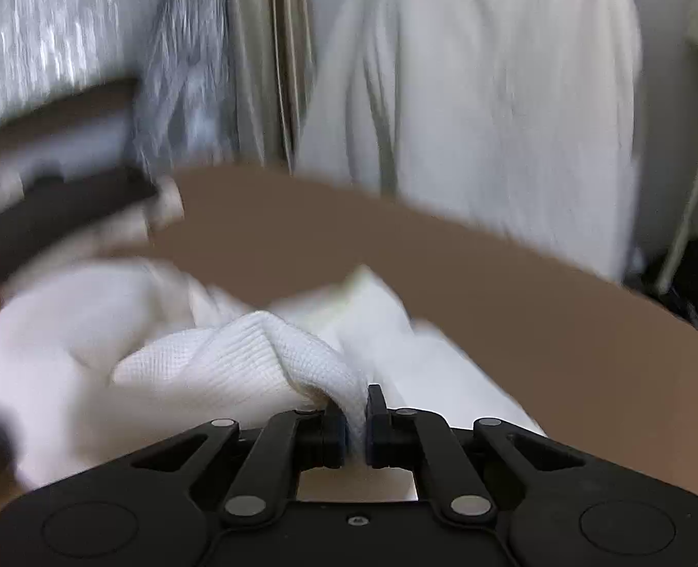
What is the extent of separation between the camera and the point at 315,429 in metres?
0.098

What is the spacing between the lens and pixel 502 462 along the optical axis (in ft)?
0.224

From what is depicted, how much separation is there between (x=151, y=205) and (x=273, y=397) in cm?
52.0

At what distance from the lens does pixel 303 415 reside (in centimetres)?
10.1

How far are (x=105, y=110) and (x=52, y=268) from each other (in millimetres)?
756

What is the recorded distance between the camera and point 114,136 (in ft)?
3.108

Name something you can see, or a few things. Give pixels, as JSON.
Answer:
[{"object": "brown desk", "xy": [515, 286]}]

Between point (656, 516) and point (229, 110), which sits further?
point (229, 110)

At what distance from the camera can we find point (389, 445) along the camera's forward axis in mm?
91

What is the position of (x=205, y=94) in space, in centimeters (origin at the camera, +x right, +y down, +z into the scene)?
(-44.8, -59.2, 102.4)

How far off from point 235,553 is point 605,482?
64 millimetres

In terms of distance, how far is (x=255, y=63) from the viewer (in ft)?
3.395

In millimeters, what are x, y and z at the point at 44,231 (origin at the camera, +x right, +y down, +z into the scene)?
(-433, -82, 412)

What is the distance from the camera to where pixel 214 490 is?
0.066 m

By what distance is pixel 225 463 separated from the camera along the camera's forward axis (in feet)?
0.243

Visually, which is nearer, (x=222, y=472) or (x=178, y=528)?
(x=178, y=528)

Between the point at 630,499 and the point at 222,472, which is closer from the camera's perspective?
the point at 630,499

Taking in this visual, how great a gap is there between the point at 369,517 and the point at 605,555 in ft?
0.126
